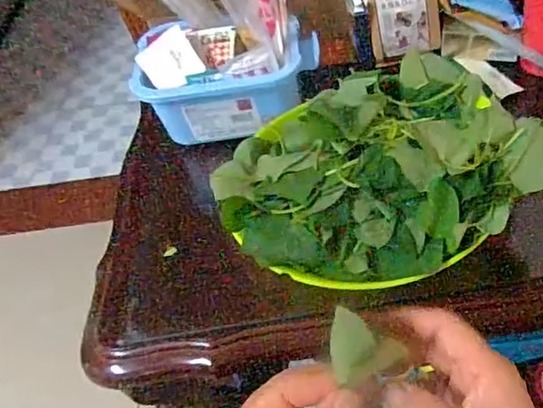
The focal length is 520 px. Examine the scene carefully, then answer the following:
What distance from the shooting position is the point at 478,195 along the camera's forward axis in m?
0.413

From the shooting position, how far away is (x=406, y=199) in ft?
1.414

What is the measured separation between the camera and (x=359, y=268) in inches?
16.78

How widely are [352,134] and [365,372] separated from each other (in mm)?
253

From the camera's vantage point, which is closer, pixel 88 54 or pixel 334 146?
pixel 334 146

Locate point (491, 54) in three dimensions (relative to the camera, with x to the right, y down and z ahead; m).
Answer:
(0.305, -0.208, 0.663)

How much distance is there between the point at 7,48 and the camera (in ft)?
2.146

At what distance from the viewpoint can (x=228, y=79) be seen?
61.1cm

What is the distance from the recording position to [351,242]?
0.434 meters

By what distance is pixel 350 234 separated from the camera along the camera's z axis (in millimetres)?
435

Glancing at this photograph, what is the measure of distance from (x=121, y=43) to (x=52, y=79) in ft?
0.339

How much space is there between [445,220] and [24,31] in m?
0.531

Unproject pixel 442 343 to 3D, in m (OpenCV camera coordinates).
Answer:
(0.103, 0.083, 0.295)

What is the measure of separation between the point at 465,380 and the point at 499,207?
0.600ft

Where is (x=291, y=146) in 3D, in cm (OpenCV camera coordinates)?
(2.3, -5.3, 48.9)

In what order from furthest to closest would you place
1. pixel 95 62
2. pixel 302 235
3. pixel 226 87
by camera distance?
pixel 95 62, pixel 226 87, pixel 302 235

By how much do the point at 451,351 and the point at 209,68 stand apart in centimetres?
46.7

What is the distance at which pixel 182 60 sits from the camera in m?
0.638

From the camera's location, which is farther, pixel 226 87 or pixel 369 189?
pixel 226 87

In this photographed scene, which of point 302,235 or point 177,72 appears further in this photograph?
point 177,72

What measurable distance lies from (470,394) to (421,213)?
0.586 feet

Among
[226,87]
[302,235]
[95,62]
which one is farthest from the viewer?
[95,62]

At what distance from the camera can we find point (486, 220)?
409 millimetres
